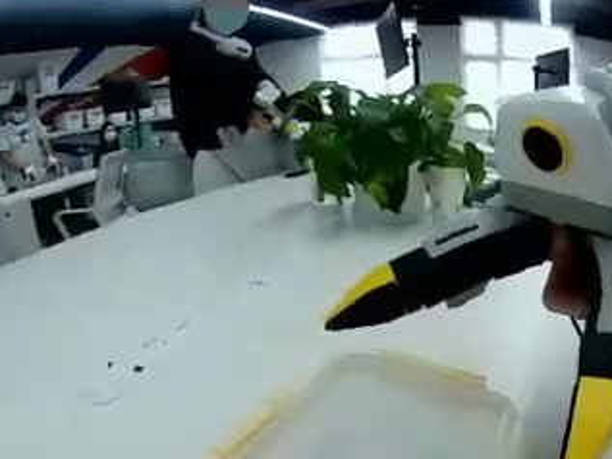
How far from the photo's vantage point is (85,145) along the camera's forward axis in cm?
465.3

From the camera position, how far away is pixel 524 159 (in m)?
0.186

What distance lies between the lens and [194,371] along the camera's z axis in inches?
12.88

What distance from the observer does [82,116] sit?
4933mm

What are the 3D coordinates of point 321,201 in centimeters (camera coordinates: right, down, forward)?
(3.5, -6.5, 93.8)

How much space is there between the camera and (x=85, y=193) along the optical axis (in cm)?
293.1

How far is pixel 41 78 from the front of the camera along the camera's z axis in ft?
15.120

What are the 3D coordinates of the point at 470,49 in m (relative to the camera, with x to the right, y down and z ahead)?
(2.266, -2.716, 5.150)

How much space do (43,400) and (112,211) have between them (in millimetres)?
2605

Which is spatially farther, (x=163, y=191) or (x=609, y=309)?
(x=163, y=191)

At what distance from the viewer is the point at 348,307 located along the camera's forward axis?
0.750 feet

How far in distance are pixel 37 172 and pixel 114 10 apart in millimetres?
2263

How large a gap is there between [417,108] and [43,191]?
2.872 metres

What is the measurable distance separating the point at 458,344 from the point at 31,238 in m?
2.878

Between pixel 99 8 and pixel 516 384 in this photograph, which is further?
pixel 99 8

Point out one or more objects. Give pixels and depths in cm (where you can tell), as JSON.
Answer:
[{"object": "potted plant", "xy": [383, 137], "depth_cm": 66.7}, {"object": "latches", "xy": [238, 432]}]

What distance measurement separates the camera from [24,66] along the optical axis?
4.363 meters

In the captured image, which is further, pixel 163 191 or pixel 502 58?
pixel 502 58
